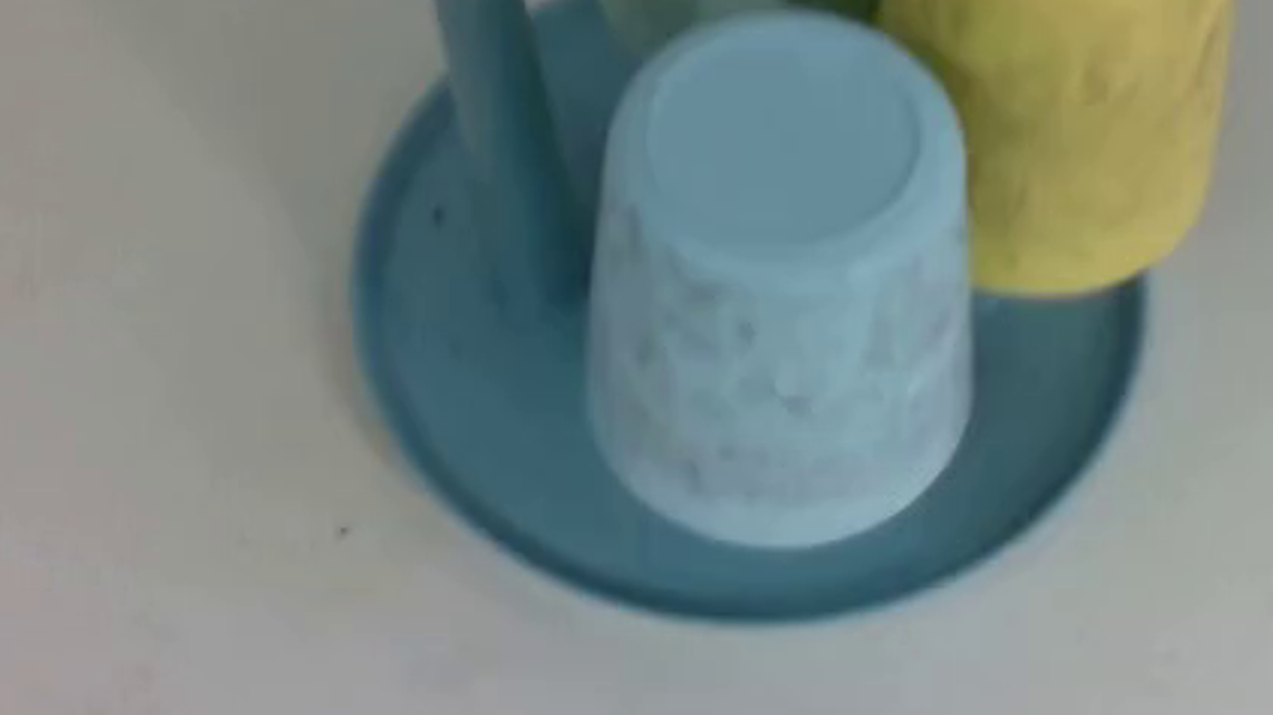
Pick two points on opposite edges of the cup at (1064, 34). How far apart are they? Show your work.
Physical size ≈ 6.5 cm
Endpoints: (879, 14), (1230, 53)
Apparent size = sqrt((1230 - 879)^2 + (53 - 14)^2) = 353 px
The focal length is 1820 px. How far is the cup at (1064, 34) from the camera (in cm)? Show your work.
Distance from the camera = focal length * physical size / apparent size = 1820 * 6.5 / 353 = 33.5 cm
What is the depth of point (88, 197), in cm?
45.9
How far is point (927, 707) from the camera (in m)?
0.401
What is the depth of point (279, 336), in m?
0.442
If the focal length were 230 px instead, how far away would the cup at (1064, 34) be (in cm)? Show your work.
Distance from the camera = focal length * physical size / apparent size = 230 * 6.5 / 353 = 4.2 cm
